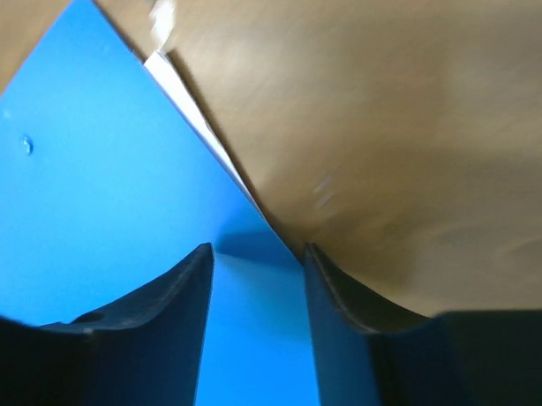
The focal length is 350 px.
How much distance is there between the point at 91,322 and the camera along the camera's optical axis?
0.070 meters

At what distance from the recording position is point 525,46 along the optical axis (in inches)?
3.95

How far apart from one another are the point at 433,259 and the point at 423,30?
0.266ft

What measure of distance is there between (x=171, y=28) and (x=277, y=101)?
51 millimetres

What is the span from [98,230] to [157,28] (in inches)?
3.91

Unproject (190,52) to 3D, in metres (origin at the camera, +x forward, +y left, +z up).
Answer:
(0.135, 0.031, 0.059)

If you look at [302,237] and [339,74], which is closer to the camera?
[339,74]

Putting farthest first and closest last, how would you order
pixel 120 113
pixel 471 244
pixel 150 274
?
pixel 150 274
pixel 120 113
pixel 471 244

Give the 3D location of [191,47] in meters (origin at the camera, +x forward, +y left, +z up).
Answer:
(0.134, 0.031, 0.060)

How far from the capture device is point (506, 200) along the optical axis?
0.383 feet

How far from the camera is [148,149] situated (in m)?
0.149

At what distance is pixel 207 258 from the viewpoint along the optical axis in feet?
0.446

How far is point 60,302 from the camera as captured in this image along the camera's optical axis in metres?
0.199

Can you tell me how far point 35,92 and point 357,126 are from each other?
14.3 cm

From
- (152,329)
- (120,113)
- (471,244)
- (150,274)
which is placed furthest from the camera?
(150,274)

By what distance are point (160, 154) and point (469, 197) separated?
0.399ft

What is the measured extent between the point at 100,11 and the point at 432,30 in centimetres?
12.6

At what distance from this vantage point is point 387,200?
0.130 m

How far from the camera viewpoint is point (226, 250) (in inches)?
6.11

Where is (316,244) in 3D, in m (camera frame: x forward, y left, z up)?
(0.141, -0.018, -0.017)

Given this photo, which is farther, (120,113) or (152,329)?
(120,113)

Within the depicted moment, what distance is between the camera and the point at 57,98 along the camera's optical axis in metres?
0.154

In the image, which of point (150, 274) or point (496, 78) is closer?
point (496, 78)
